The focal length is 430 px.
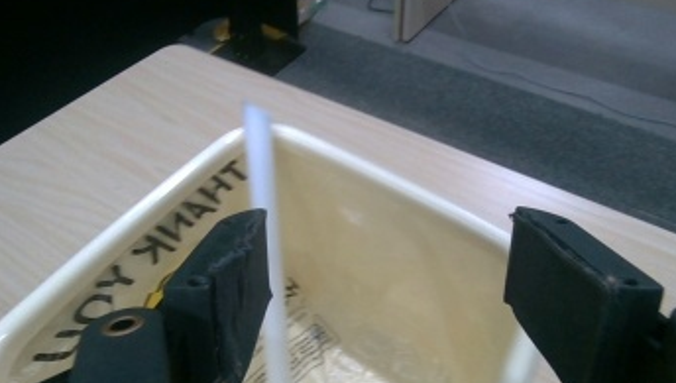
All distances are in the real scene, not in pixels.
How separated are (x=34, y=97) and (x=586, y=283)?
1301 mm

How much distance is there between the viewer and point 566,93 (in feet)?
4.770

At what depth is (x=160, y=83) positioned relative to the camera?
1.614 feet

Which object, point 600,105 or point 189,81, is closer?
point 189,81

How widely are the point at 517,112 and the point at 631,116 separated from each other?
36.7cm

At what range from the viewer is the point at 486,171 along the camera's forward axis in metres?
0.383

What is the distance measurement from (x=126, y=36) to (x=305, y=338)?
51.38 inches

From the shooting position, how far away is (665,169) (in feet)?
3.980

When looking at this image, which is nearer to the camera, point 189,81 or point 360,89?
point 189,81

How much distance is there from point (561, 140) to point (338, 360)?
1.275 metres

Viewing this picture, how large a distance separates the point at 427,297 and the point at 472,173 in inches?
7.92

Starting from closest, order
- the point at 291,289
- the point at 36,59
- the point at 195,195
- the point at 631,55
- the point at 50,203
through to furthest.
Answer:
the point at 195,195 → the point at 291,289 → the point at 50,203 → the point at 36,59 → the point at 631,55

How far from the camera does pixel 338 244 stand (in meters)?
0.231

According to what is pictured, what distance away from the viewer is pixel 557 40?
166.9cm

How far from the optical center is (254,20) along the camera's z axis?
1509 millimetres

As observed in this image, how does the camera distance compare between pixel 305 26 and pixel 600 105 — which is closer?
pixel 600 105

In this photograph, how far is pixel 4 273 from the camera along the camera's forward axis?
1.108 feet

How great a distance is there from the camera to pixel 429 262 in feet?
0.637

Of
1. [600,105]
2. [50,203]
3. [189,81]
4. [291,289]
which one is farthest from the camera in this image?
[600,105]

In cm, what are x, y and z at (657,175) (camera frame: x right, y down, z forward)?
(92.2, -4.5, 120.0)

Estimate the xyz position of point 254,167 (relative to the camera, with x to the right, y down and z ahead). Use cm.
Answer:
(-3.7, -1.0, 19.3)

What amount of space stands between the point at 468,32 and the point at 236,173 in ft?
5.711

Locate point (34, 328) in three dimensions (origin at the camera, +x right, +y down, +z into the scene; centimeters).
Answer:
(-10.7, 4.9, 15.1)
